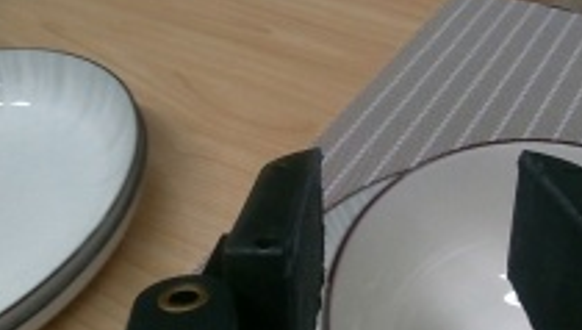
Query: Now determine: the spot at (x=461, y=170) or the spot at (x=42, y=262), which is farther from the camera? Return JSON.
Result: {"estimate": "spot at (x=42, y=262)"}
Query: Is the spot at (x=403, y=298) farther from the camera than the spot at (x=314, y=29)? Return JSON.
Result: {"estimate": false}
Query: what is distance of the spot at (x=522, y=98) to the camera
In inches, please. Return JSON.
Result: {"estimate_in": 11.7}
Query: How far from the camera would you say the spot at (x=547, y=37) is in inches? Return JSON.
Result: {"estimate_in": 12.9}
